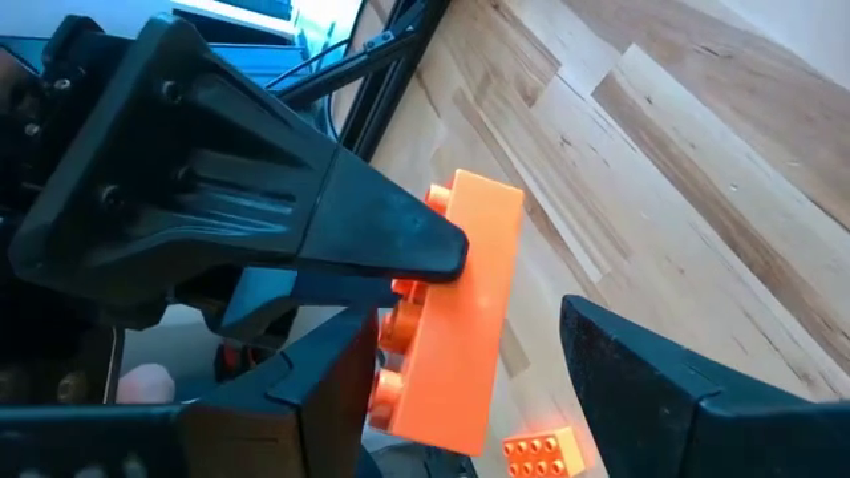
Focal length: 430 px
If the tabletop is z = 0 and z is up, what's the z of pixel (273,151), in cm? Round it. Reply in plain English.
Measured up from the tabletop, pixel (273,151) is at 26 cm.
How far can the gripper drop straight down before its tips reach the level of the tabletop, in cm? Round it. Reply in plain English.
To bring its tips level with the tabletop, the hand must descend 21 cm.
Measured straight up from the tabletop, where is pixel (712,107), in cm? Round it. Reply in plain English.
Measured up from the tabletop, pixel (712,107) is at 0 cm.
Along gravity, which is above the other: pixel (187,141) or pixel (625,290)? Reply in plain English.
The one that's higher is pixel (187,141).
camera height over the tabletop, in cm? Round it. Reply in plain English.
The lens's height over the tabletop is 29 cm.
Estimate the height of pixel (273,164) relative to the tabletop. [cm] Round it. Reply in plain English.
Pixel (273,164) is 26 cm above the tabletop.
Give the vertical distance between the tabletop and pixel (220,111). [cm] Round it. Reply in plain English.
Measured up from the tabletop, pixel (220,111) is at 27 cm.
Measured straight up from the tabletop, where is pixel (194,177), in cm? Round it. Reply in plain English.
Relative to the tabletop, the height of pixel (194,177) is 27 cm.
